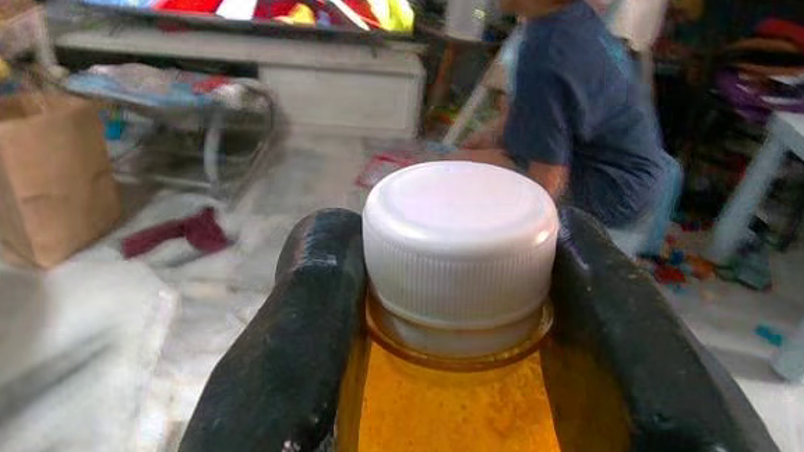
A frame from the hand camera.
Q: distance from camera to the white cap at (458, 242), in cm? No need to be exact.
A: 7 centimeters
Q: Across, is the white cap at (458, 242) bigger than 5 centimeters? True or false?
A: false
